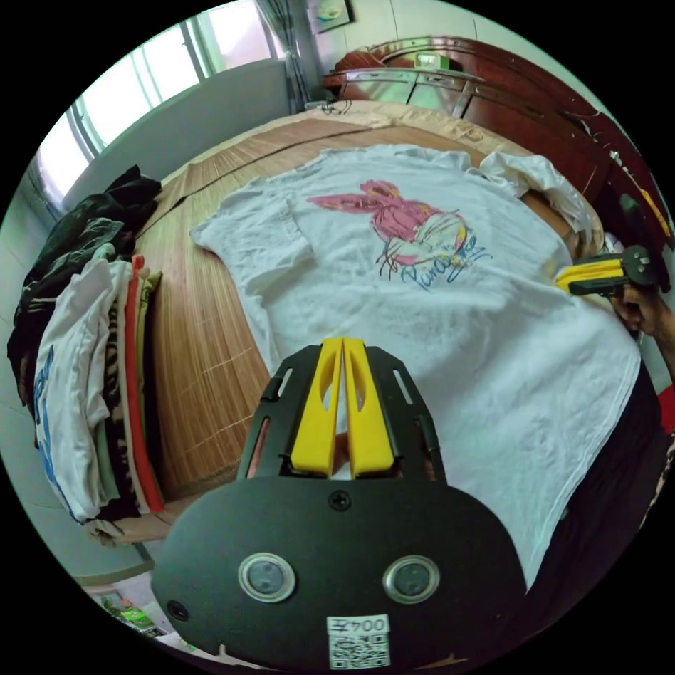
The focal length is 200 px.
Input: Could you figure out which of the point at (236, 327) and the point at (191, 226) is farther away? Answer in JSON.
Output: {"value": "point at (191, 226)"}
Input: Where along the depth axis is the point at (171, 334), counting from the camera (mm)? Answer in JSON.
Output: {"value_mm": 268}
Input: Measure how far the point at (236, 327) and the point at (192, 322) are from each other. Answer in mm. Answer in JSON.
Output: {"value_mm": 93}
